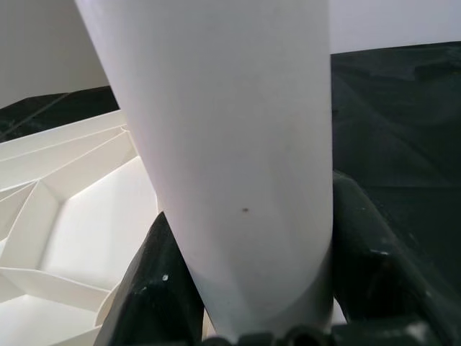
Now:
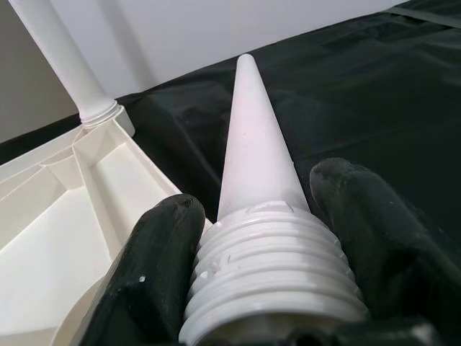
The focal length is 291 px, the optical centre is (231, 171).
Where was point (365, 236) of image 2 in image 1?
on the gripper
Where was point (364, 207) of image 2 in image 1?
on the gripper
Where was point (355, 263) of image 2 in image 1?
on the gripper
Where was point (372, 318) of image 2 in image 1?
on the gripper
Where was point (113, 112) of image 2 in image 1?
hidden
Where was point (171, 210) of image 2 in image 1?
on the gripper
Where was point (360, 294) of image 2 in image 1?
on the gripper
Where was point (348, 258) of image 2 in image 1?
on the gripper
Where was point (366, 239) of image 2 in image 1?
on the gripper
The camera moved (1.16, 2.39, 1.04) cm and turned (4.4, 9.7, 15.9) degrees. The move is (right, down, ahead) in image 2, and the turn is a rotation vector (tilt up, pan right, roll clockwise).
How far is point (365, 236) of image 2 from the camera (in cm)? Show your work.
In image 1: it moves with the camera, so can't triangulate
Depth: about 6.3 cm
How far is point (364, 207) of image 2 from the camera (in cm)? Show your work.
In image 1: it moves with the camera, so can't triangulate
Depth: about 6.6 cm
